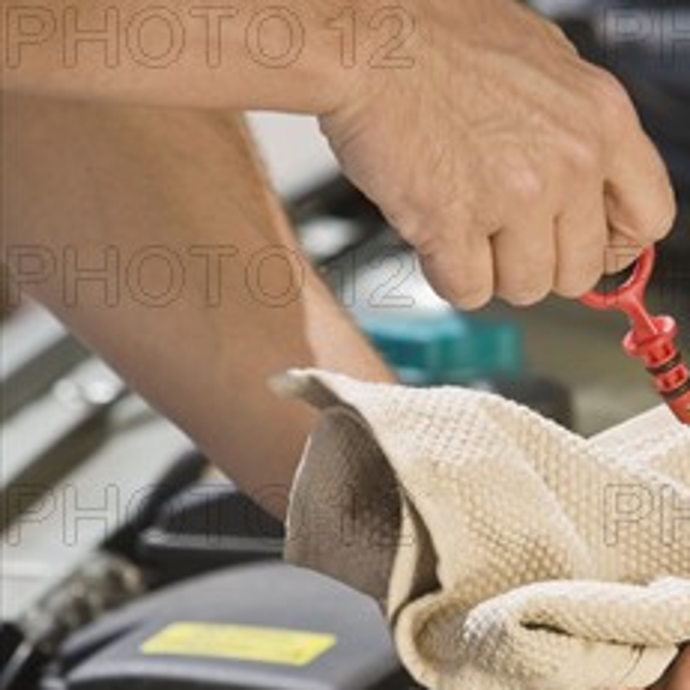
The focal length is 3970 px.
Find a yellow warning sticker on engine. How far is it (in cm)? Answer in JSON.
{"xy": [240, 643], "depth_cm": 183.0}
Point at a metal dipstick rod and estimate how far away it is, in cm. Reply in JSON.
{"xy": [688, 413], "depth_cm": 160.9}
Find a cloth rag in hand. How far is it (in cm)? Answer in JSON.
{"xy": [572, 551], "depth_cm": 156.2}
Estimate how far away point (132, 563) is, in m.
2.115
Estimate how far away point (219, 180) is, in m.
1.815
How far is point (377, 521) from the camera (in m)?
1.542
